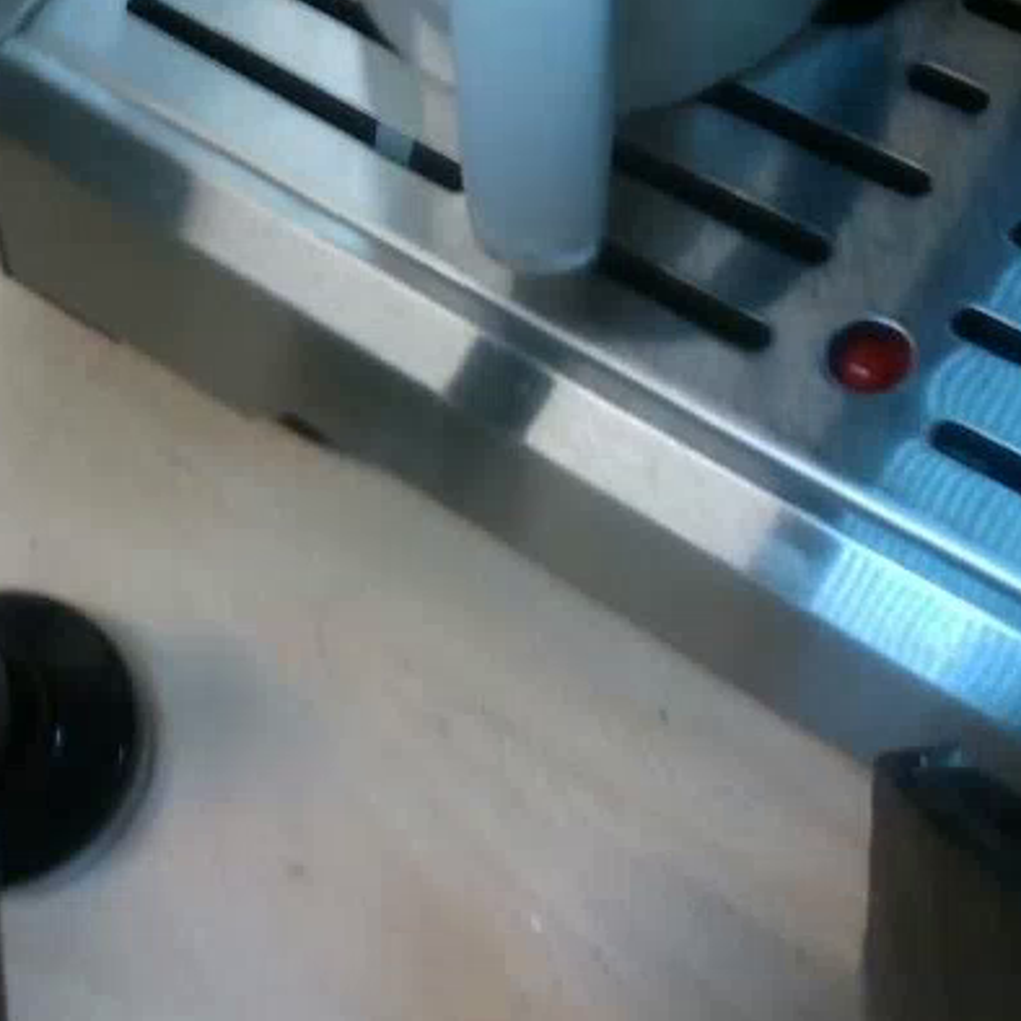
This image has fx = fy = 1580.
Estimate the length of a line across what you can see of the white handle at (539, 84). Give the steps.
Actual size: about 1.6 cm
Endpoints: (457, 84), (612, 84)
Size in the image = 612 - 457 = 155 px
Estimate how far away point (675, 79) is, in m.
0.221
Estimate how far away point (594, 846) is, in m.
0.244
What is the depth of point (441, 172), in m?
0.228
